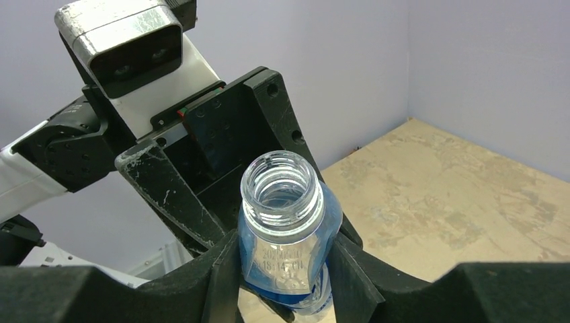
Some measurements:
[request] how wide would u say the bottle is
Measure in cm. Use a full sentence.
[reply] To fit around the bottle, the fingers should spread 3.9 centimeters.
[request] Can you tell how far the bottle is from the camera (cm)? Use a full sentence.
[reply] The distance from the camera to the bottle is 10.9 centimeters.
